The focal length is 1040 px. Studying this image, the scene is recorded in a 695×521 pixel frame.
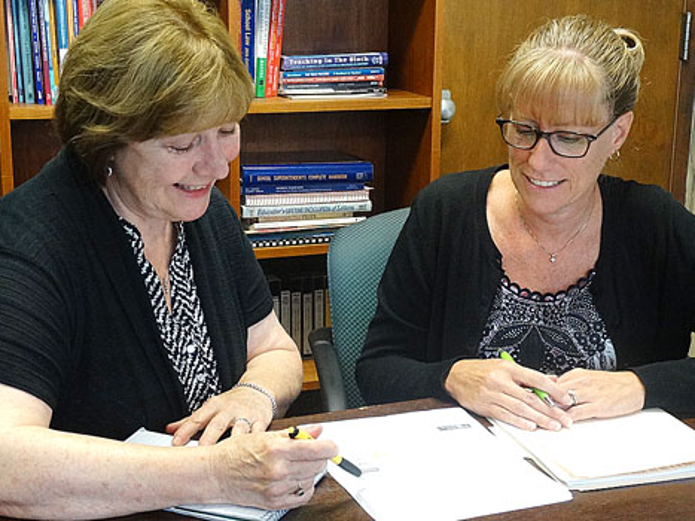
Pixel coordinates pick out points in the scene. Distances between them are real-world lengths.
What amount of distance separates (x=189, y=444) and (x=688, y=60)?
249cm

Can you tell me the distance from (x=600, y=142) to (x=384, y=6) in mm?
1407

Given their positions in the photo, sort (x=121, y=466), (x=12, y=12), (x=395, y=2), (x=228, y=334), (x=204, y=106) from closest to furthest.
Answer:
(x=121, y=466)
(x=204, y=106)
(x=228, y=334)
(x=12, y=12)
(x=395, y=2)

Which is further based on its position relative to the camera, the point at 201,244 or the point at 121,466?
the point at 201,244

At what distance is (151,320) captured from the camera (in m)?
1.56

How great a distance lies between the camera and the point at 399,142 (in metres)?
3.11

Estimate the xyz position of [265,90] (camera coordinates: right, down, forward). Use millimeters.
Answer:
(-223, -464, 2847)

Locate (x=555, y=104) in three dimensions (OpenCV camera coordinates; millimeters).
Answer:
(358, -267, 1783)

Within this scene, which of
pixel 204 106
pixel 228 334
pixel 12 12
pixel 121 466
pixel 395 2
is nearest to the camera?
pixel 121 466

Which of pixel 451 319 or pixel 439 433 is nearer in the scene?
pixel 439 433

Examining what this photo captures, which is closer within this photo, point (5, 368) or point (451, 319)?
point (5, 368)

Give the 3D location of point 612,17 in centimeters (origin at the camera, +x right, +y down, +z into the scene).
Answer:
(84, -77, 327)

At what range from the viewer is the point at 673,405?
5.25 feet

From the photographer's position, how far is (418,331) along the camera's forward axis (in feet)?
6.28

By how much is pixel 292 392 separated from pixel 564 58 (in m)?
0.73

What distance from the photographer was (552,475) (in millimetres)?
1363

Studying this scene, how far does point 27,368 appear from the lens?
1342 millimetres

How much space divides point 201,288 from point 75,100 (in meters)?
0.37

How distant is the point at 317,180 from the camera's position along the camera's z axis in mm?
2906

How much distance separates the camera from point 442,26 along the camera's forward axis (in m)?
2.79

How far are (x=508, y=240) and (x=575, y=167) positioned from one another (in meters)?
0.20

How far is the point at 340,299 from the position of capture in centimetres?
199

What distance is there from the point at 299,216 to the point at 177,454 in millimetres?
1667
